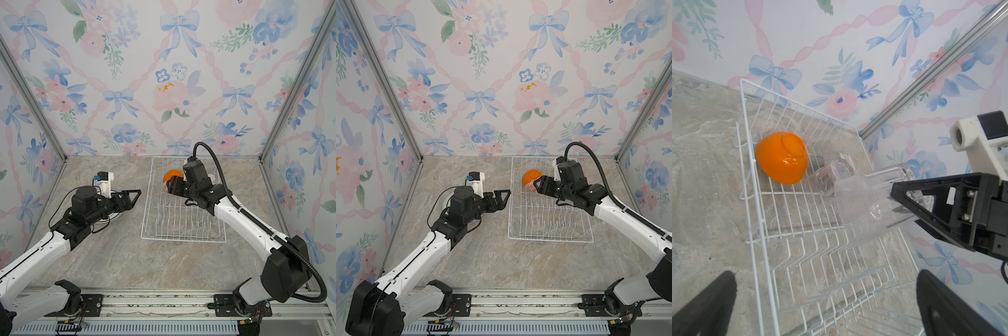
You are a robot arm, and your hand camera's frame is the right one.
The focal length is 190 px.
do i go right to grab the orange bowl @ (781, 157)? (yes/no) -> no
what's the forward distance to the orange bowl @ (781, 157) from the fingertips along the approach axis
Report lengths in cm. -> 27.6
